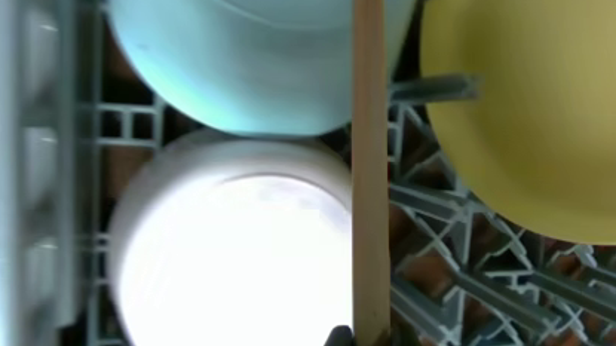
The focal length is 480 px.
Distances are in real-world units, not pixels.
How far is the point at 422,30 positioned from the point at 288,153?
120 mm

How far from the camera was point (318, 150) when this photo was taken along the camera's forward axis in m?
0.189

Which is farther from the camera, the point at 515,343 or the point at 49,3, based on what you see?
the point at 515,343

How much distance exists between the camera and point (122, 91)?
0.239 metres

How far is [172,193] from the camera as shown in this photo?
0.169m

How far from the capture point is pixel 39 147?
0.184 m

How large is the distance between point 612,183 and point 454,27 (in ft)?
0.376

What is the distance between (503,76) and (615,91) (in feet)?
0.185

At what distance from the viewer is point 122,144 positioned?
240 mm

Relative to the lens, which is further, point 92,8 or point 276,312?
point 92,8

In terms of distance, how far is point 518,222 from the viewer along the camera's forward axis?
19.7cm

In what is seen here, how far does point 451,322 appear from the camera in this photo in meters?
0.284

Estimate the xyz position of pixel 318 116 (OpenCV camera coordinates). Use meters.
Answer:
(0.004, -0.021, 0.179)

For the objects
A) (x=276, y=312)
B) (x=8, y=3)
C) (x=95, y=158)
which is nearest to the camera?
(x=8, y=3)

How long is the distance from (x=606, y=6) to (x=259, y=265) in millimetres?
174

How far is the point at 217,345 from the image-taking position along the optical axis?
17.4 cm

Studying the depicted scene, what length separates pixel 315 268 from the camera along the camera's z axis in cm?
18.0

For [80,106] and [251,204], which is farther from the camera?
[80,106]

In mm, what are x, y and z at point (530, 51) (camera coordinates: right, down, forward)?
(106, -58, 220)

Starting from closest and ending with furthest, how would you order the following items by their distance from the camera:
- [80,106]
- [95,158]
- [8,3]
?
[8,3] < [80,106] < [95,158]

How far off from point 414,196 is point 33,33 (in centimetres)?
18.1

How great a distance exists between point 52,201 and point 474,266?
0.222 m

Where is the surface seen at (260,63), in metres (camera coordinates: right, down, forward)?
(-0.015, -0.035, 0.160)
